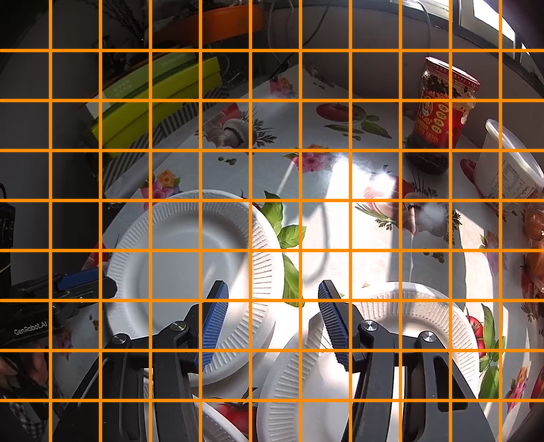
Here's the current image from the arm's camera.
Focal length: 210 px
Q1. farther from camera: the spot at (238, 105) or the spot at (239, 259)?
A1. spot at (238, 105)

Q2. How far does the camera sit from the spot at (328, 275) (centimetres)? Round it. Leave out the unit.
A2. 15

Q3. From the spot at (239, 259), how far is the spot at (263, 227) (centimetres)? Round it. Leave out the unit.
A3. 3

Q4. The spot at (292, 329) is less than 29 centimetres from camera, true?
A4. yes

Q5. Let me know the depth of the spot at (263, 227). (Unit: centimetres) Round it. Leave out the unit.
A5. 17

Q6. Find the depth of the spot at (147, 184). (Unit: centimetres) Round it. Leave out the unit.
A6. 21

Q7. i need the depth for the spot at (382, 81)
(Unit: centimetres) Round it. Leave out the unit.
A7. 29

